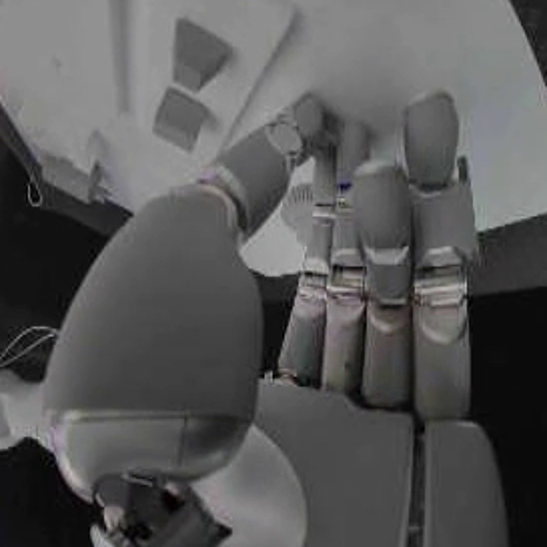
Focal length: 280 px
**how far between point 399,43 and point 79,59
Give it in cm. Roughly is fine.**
approximately 15 centimetres

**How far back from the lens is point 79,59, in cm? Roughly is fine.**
approximately 10 centimetres

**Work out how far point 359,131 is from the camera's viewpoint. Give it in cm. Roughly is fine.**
approximately 11 centimetres

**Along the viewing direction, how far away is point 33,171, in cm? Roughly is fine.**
approximately 35 centimetres

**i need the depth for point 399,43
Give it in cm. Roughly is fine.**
approximately 7 centimetres

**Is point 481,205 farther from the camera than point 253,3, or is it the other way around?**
point 481,205

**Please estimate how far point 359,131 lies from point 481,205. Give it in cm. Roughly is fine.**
approximately 9 centimetres

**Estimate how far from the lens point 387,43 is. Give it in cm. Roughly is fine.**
approximately 7 centimetres

